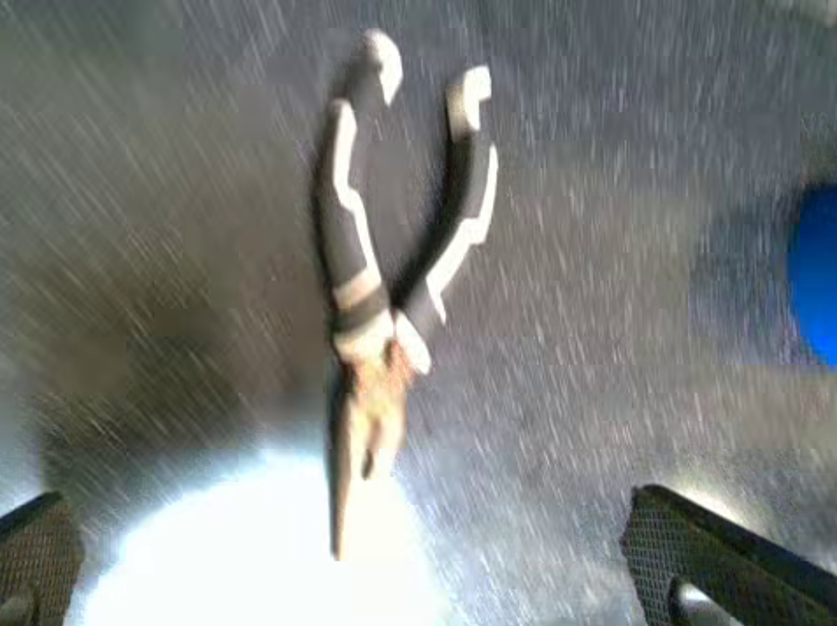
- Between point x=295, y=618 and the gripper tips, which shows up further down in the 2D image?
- point x=295, y=618
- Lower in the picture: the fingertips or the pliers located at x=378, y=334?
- the fingertips
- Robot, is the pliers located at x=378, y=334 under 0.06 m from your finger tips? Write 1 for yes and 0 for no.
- 0
